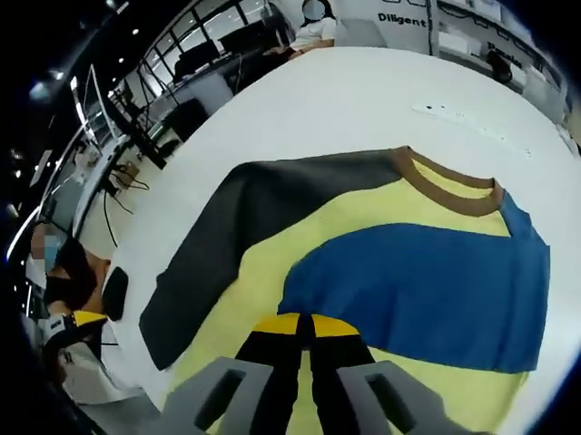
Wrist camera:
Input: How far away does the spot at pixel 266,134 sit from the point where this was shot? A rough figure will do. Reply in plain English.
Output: 27cm.
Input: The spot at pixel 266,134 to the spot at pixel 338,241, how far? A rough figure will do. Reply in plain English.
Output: About 21cm, straight-line.
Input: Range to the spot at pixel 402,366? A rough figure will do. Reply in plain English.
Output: Its depth is about 10cm.
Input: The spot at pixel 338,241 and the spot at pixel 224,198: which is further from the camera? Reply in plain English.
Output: That would be the spot at pixel 224,198.
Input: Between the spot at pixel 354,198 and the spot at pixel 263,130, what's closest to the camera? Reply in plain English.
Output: The spot at pixel 354,198, by the look of it.
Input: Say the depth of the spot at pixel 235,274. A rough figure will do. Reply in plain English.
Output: I'd say 16cm.
